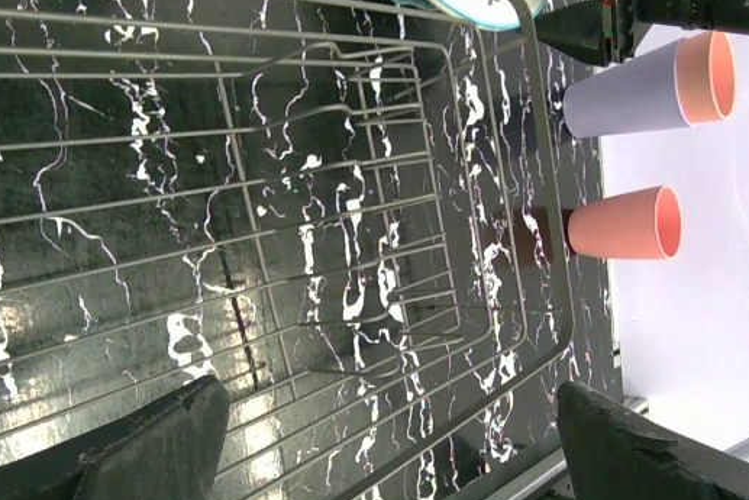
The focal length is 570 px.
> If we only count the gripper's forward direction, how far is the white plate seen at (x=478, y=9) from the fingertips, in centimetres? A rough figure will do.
About 37 cm along the axis.
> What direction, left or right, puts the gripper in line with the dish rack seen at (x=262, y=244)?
I'm going with left.
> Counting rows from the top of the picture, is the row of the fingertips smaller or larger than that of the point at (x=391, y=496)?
The row number is smaller for the fingertips.
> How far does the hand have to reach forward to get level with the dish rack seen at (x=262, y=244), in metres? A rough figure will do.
0.19 m or so.
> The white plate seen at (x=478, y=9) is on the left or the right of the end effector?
Right, no doubt.
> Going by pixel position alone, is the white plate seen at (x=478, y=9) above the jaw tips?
Yes.
